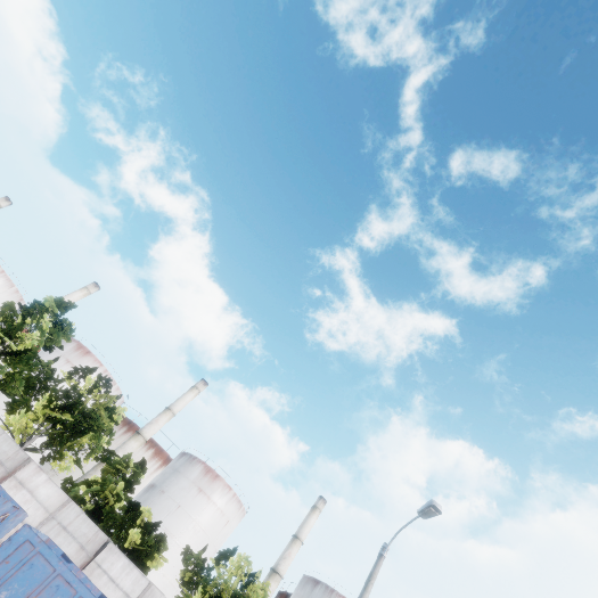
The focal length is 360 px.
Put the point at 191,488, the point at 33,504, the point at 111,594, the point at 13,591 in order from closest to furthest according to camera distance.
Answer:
the point at 13,591 < the point at 111,594 < the point at 33,504 < the point at 191,488

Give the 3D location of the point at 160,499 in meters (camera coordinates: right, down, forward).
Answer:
(-17.29, 25.33, 45.37)

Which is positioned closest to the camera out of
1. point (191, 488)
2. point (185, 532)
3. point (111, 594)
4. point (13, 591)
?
point (13, 591)

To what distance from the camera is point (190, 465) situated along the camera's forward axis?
49.0 m

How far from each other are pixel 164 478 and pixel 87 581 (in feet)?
120

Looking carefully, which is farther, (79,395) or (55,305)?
(55,305)

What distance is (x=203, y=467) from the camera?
4861 cm

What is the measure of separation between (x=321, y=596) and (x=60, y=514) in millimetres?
41738

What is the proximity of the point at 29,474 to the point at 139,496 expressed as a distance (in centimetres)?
3397

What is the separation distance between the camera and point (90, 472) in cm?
4379

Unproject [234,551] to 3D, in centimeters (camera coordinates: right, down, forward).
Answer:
(-414, 1641, 2292)

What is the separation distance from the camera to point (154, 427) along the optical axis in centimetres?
4913

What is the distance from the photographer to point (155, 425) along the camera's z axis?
49.3 meters

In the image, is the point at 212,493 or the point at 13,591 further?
the point at 212,493

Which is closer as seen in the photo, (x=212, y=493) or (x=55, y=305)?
(x=55, y=305)

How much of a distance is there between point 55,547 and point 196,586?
10967 mm

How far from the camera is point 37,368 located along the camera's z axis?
2472 centimetres

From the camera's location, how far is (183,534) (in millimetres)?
43282

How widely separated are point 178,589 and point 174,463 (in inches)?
572

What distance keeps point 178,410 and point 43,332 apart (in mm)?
29579

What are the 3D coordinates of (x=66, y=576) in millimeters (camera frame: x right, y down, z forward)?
(-7459, 9017, 11707)

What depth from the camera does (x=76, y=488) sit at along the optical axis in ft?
82.6

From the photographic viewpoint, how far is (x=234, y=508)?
48.0m
